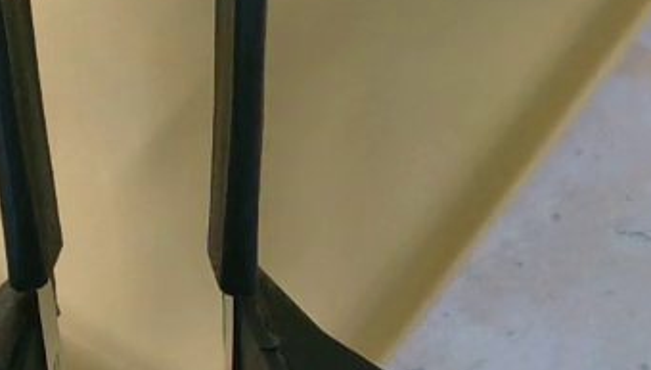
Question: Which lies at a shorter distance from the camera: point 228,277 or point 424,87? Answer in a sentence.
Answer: Weighing point 228,277 against point 424,87 for camera distance, the nearer is point 228,277.

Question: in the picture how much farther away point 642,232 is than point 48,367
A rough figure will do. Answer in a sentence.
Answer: How much farther point 642,232 is than point 48,367 from the camera: 9 cm.

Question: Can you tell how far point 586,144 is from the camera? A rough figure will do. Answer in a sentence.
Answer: Along the camera's viewing axis, point 586,144 is 20 cm out.

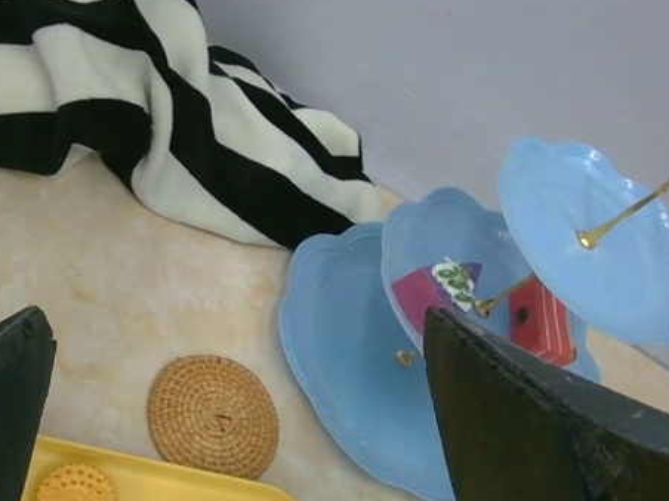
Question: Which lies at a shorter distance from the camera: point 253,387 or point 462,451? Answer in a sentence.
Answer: Weighing point 253,387 against point 462,451 for camera distance, the nearer is point 462,451.

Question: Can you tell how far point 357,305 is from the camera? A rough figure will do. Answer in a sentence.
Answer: Along the camera's viewing axis, point 357,305 is 58 cm out.

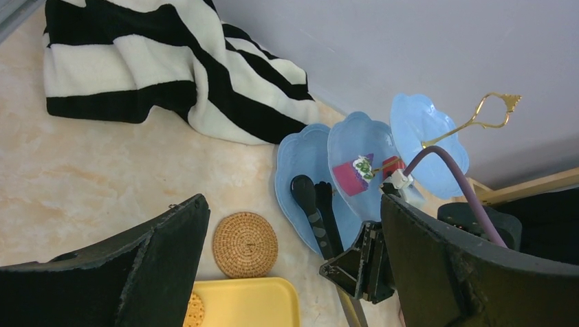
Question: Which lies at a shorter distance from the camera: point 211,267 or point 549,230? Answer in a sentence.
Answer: Weighing point 211,267 against point 549,230 for camera distance, the nearer is point 211,267.

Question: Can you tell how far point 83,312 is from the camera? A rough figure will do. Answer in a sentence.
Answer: Along the camera's viewing axis, point 83,312 is 6 cm out.

